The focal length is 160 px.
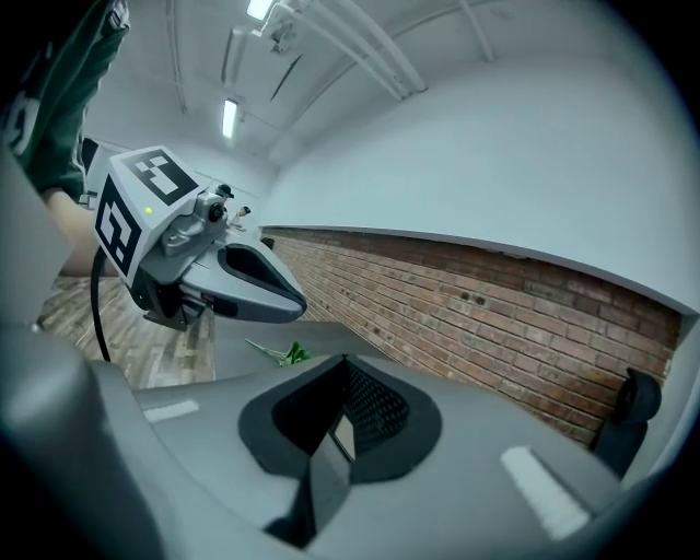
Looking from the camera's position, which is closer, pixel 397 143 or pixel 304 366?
pixel 304 366

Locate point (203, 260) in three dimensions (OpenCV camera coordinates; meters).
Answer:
(-0.118, -0.013, 0.111)

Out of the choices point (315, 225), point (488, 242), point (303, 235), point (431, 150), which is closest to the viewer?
point (488, 242)

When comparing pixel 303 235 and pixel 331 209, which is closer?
pixel 331 209

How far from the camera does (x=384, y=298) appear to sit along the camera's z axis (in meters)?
0.979

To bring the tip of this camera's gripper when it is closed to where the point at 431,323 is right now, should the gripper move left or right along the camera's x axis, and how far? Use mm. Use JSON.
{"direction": "right", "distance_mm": 419}

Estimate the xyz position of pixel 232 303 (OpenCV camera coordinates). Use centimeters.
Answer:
(-9.1, 2.2, 11.5)

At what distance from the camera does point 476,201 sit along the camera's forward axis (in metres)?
0.575

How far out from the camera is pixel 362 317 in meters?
1.064

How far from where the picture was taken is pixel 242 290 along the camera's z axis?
0.389 feet

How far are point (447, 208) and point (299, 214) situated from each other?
5.481 ft

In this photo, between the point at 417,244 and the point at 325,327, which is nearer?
the point at 417,244

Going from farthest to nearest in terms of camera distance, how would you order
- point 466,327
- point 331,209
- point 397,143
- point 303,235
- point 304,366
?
point 303,235 > point 331,209 > point 397,143 > point 466,327 > point 304,366

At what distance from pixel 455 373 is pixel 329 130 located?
120.36 inches

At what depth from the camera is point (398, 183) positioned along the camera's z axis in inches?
35.63

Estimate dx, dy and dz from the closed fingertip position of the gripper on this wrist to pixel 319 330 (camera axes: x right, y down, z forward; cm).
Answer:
(-15.1, 25.9, 80.7)

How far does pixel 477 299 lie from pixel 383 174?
3.116 ft

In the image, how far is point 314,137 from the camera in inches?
96.11

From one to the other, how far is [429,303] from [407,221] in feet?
1.435

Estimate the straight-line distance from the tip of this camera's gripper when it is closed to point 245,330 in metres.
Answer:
0.698

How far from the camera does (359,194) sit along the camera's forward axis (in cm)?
115.4

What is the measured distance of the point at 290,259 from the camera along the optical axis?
2.116m

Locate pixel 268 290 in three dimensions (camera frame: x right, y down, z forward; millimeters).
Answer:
(-69, 12, 135)

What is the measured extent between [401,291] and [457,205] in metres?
0.526

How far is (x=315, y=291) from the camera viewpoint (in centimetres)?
152.8

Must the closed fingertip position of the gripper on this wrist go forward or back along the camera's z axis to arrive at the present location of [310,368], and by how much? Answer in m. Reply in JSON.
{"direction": "back", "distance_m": 0.020}

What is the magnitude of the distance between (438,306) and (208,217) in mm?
866
